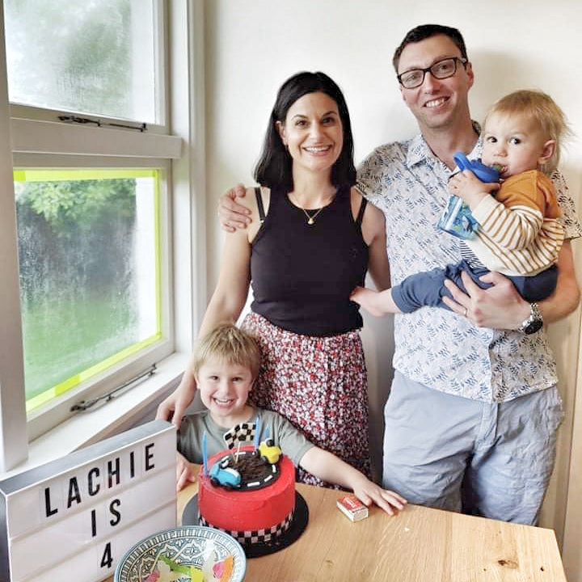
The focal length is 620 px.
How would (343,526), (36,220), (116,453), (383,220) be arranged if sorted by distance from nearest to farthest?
1. (116,453)
2. (343,526)
3. (36,220)
4. (383,220)

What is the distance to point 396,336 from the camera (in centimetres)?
171

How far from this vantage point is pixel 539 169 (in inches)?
54.1

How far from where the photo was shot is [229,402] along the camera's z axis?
159cm

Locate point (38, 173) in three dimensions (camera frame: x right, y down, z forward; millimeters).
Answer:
(-593, -276, 1445)

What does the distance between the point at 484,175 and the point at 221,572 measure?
94 centimetres

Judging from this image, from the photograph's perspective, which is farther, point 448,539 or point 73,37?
point 73,37

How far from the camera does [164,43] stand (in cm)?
196

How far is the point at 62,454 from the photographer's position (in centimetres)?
140

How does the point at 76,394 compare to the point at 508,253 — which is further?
the point at 76,394

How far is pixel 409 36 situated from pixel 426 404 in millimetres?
943

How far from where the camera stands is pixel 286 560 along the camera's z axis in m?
1.11

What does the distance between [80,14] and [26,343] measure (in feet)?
2.76

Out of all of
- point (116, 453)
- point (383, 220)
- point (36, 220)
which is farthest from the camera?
point (383, 220)

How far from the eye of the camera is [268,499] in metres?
1.12

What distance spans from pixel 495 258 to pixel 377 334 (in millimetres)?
746

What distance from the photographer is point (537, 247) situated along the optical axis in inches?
52.1

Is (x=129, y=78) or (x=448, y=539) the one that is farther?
(x=129, y=78)

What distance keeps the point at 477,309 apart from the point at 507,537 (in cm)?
47

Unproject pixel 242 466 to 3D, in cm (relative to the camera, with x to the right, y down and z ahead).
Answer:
(-9, 34, 118)

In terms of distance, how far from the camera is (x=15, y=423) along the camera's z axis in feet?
4.33

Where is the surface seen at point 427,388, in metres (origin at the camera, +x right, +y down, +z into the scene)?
(0.35, 0.25, 1.58)

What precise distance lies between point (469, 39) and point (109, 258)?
1236 millimetres
